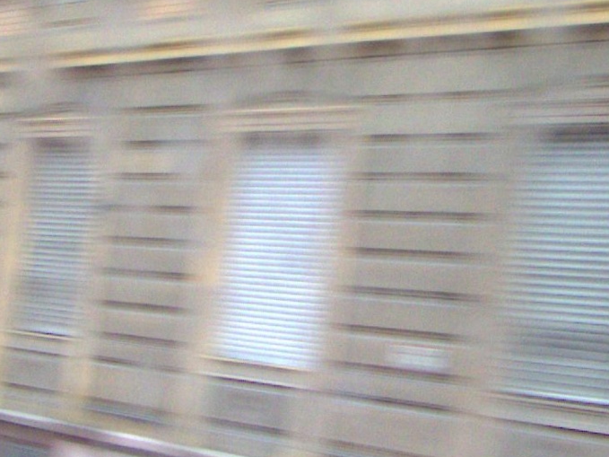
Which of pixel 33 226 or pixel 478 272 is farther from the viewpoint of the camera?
pixel 33 226

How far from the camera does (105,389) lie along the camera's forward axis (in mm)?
8111

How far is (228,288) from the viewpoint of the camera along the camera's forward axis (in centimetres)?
791

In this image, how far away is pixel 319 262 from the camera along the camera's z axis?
752cm

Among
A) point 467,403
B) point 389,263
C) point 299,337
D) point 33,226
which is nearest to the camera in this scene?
point 467,403

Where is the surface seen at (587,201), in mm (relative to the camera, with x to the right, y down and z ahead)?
(2031, -172, 6525)

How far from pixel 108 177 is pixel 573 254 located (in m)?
4.43

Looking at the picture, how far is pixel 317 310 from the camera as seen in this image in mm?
7291

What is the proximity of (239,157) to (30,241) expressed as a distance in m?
2.71

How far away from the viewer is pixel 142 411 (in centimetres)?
791

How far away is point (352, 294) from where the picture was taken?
280 inches

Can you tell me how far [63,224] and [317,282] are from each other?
120 inches

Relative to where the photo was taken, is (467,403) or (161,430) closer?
(467,403)

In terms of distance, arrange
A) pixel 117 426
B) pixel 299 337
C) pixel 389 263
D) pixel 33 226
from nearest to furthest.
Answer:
pixel 389 263, pixel 299 337, pixel 117 426, pixel 33 226

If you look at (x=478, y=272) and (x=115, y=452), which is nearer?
(x=478, y=272)

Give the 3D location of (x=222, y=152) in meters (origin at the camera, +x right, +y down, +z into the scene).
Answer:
(-0.72, -0.63, 8.03)

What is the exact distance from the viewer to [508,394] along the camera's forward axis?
6554mm

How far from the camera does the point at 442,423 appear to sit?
21.3ft

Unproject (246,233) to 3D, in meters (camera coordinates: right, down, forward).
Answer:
(-0.52, 0.05, 7.96)

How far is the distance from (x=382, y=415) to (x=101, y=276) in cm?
321

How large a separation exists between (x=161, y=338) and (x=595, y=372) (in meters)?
3.75

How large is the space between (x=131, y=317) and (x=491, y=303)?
338 centimetres

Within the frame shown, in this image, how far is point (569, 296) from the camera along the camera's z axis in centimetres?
643
